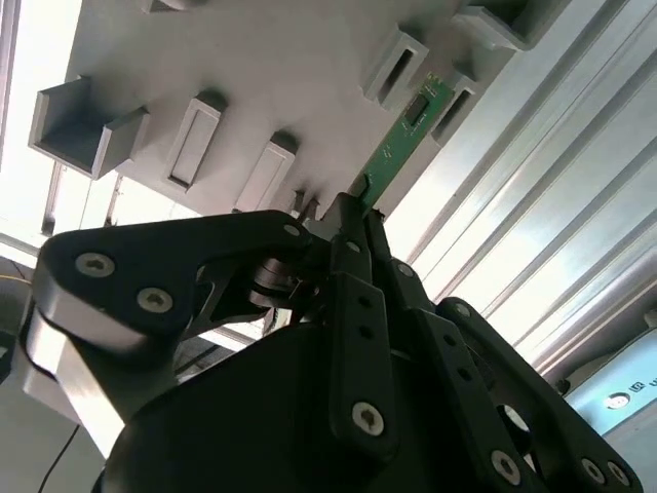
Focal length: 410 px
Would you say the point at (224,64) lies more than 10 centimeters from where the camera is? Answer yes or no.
Yes.
